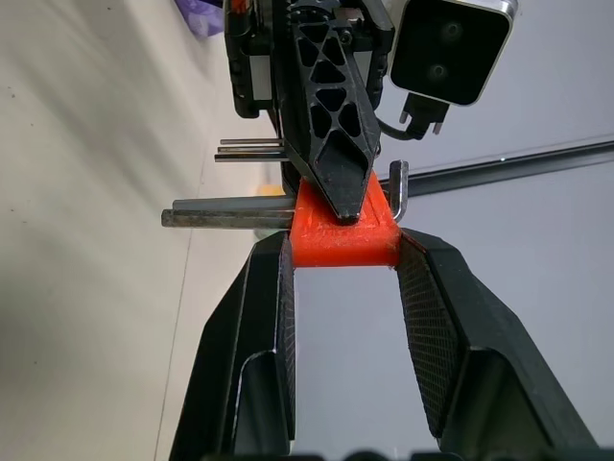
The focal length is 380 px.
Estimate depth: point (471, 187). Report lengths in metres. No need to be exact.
0.87 m
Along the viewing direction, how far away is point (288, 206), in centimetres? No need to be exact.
11 cm
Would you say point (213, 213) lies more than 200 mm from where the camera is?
no
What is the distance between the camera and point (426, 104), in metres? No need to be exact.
0.18 m
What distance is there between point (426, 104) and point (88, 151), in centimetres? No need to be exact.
23 cm
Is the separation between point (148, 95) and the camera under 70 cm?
yes
